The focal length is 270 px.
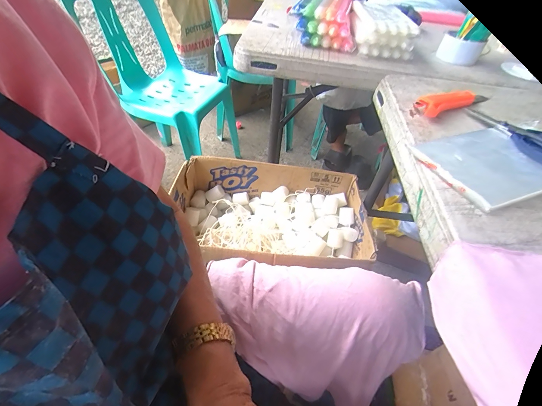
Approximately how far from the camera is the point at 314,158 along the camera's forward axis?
1.560m

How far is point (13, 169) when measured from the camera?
4.52 inches

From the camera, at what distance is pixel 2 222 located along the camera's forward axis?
0.352ft

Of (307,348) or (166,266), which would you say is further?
(307,348)

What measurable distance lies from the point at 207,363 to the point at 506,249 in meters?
0.272

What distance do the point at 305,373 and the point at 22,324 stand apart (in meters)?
0.314

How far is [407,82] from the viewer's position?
0.521 meters

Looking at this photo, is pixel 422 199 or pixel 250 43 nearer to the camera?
pixel 422 199

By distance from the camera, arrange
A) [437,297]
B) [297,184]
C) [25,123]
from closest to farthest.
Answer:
[25,123] < [437,297] < [297,184]

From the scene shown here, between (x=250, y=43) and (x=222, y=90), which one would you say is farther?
(x=222, y=90)

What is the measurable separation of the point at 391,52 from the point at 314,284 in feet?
1.761

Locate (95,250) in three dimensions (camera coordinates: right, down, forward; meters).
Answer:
(-0.088, 0.024, 0.137)

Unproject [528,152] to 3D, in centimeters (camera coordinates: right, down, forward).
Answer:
(31.3, -6.1, 33.0)

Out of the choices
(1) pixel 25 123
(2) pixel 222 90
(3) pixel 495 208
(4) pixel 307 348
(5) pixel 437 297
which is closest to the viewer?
(1) pixel 25 123

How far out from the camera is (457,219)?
0.269 meters

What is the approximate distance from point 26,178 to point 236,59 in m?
0.567

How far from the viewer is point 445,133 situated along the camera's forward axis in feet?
1.222

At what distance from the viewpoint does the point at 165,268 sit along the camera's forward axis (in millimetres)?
174

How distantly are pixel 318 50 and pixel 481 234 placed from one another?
51.0 cm

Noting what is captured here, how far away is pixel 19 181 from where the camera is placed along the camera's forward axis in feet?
0.377

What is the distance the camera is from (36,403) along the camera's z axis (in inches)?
4.25

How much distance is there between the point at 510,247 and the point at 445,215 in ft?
0.186

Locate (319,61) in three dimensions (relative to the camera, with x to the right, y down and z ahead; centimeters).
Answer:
(10.2, -29.5, 56.7)
